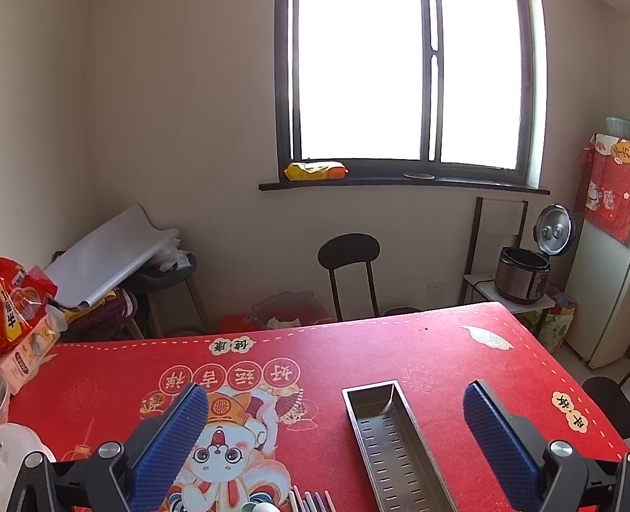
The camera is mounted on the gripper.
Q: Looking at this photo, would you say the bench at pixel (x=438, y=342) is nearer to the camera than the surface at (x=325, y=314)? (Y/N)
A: Y
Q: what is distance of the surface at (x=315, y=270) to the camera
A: approximately 1.44 m
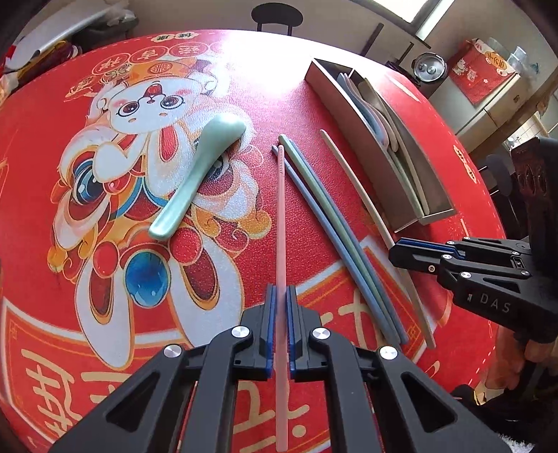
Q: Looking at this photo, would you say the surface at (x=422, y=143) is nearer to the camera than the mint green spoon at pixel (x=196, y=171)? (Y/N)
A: N
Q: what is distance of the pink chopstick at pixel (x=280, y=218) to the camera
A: approximately 0.15 m
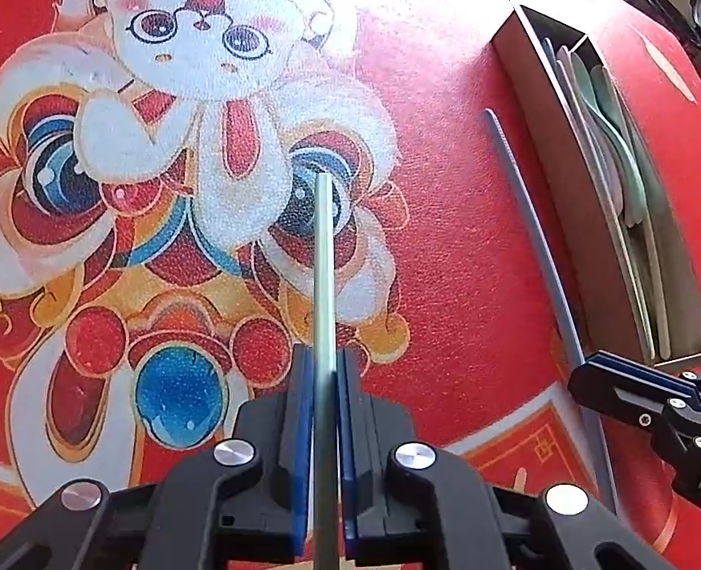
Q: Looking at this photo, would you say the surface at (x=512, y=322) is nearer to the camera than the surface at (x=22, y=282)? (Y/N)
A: N
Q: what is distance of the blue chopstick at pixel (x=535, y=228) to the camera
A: approximately 0.28 m
